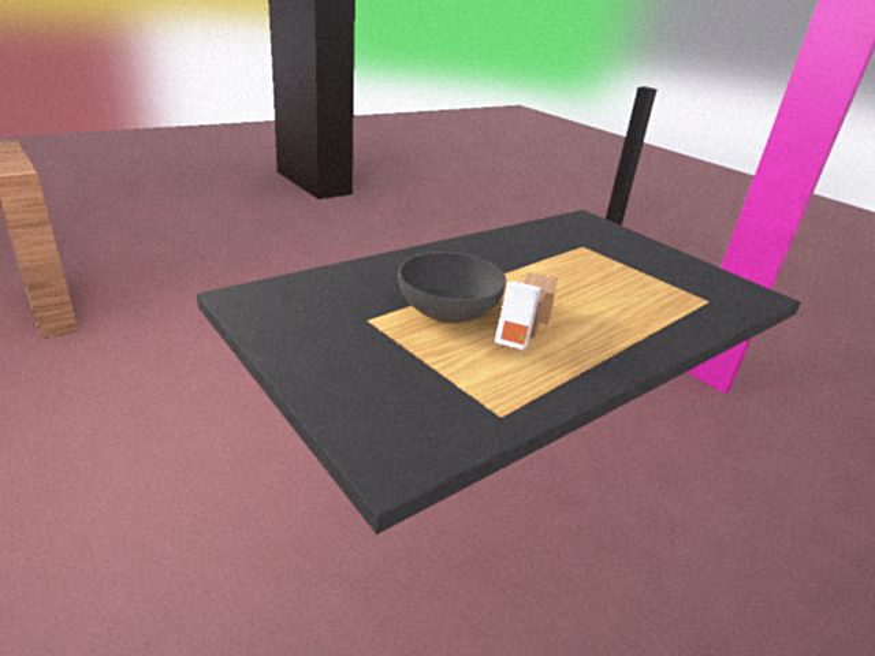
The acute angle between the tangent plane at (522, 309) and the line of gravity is 21 degrees.
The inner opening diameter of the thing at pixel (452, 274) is 16.0cm.
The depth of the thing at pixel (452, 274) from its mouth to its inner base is 5.3cm.
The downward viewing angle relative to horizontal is 31 degrees.
